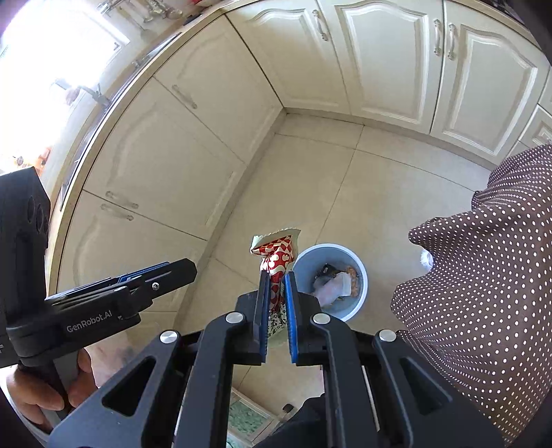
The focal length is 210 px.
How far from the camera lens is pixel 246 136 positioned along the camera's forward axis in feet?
3.16

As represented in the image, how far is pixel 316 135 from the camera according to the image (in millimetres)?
1051

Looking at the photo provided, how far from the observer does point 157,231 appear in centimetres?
73.3

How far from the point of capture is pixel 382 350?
57mm

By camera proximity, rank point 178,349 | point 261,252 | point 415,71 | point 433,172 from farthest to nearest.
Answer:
point 433,172 → point 415,71 → point 261,252 → point 178,349

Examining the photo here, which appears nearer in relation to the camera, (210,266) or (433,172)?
(433,172)

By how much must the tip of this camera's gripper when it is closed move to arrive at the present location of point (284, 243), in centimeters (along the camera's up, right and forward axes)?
(2.4, 0.5, 0.5)

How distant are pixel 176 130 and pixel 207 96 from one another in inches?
7.54

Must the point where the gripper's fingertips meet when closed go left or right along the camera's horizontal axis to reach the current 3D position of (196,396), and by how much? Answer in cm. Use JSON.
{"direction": "left", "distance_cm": 2.1}

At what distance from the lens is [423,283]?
33.2 centimetres

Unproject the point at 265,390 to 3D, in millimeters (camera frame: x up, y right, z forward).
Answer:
(-768, -49, 755)

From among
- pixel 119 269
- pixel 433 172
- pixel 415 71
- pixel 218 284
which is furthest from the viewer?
pixel 218 284

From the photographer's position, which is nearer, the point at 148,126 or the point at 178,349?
the point at 178,349

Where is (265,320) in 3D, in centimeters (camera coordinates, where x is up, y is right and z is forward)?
(-3.9, -0.4, 7.9)

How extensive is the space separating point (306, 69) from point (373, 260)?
2.827ft

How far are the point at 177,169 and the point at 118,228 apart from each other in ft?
1.01

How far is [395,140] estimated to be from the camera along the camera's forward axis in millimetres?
862

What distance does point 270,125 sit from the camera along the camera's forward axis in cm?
108.2

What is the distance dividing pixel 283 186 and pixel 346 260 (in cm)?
52.6

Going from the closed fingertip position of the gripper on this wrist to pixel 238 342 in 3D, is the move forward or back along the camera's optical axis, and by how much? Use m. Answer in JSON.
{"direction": "back", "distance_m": 0.062}

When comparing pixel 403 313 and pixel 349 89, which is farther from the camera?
pixel 349 89

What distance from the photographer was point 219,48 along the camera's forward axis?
24.15 inches

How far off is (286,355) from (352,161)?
927 millimetres

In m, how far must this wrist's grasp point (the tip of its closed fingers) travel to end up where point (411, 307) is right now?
0.33

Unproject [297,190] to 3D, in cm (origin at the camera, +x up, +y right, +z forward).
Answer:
(16.1, 10.4, 99.8)

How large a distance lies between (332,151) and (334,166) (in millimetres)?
88

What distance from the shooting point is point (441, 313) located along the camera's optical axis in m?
0.22
